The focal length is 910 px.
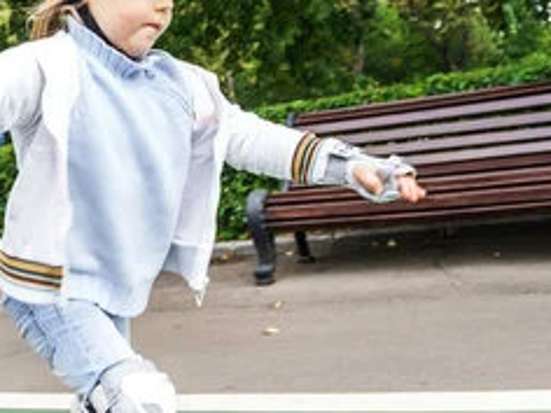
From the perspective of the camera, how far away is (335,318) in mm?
5468

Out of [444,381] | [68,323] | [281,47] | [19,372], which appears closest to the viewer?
[68,323]

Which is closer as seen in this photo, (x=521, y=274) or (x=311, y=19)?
(x=521, y=274)

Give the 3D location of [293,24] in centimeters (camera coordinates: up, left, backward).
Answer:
(285, -25, -1442)

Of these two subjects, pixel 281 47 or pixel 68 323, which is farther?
pixel 281 47

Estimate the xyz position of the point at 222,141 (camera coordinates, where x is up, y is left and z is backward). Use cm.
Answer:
(18, 14, -246)

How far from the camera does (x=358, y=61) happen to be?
33523 mm

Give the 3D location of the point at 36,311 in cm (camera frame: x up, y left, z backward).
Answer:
(-25, 56, -210)

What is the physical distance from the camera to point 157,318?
6108 millimetres

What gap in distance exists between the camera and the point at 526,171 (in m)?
6.33

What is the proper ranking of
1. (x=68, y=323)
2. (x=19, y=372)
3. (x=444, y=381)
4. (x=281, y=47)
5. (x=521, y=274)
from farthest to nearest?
(x=281, y=47) → (x=521, y=274) → (x=19, y=372) → (x=444, y=381) → (x=68, y=323)

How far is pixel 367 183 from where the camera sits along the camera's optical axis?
2.46m

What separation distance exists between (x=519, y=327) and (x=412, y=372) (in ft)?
2.72

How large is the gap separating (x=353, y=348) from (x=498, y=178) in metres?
2.15

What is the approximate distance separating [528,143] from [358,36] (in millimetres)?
8321

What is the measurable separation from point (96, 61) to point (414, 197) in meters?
0.91

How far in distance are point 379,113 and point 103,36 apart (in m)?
5.31

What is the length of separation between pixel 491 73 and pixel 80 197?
20.8 ft

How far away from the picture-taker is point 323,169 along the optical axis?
8.17 ft

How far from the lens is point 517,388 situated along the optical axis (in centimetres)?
385

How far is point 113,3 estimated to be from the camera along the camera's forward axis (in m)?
2.08

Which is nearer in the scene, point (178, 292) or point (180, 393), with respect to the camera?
point (180, 393)

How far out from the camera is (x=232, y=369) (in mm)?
4613
